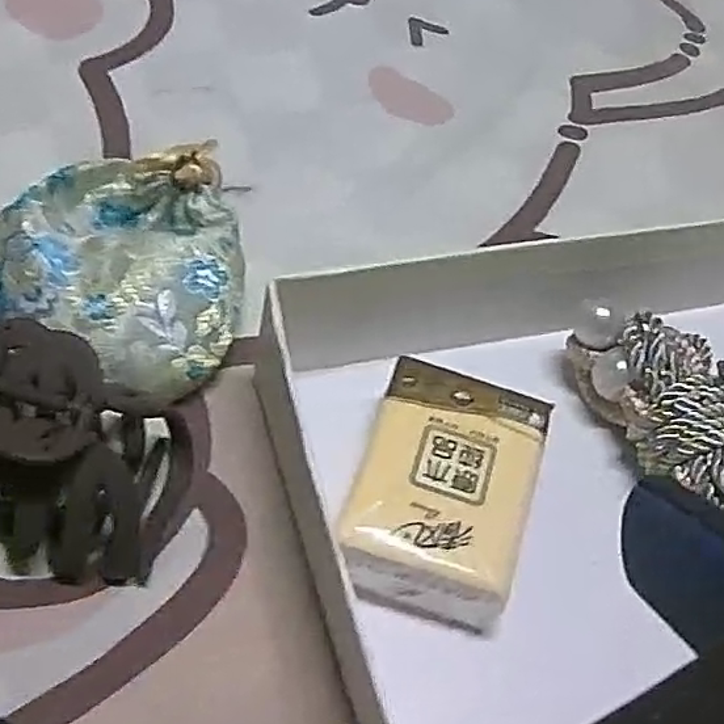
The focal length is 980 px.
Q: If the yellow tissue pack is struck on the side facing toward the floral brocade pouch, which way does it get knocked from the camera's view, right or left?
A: right
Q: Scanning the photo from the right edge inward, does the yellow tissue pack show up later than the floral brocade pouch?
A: no
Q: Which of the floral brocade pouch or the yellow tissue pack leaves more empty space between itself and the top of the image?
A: the yellow tissue pack
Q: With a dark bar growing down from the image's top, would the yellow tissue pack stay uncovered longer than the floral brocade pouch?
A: yes
